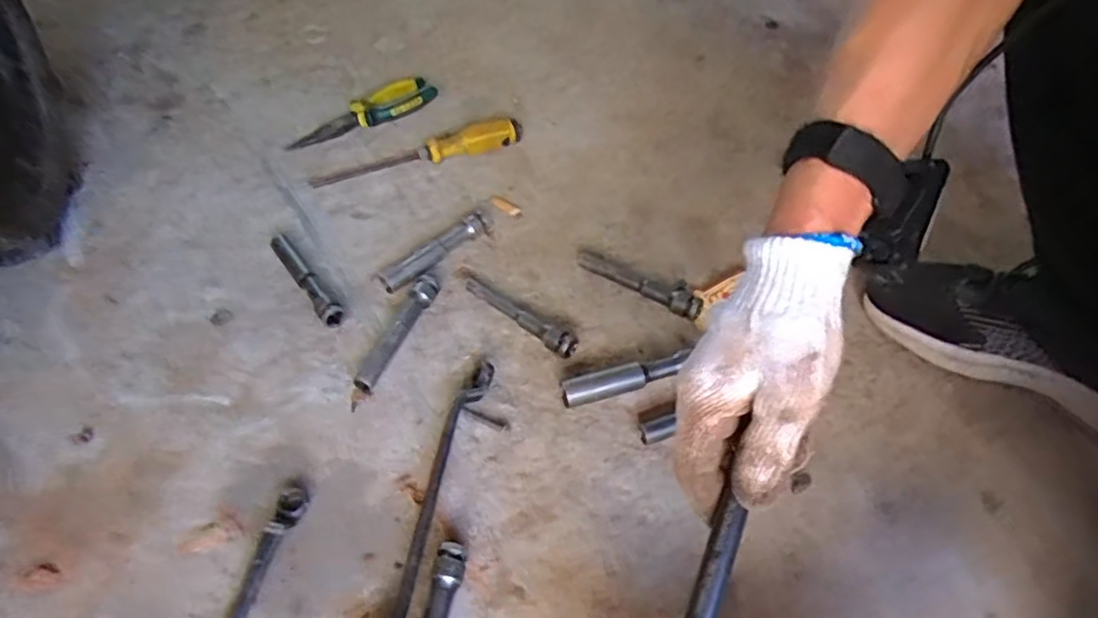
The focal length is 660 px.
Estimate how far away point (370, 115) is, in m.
0.785
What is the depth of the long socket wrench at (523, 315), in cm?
61.0
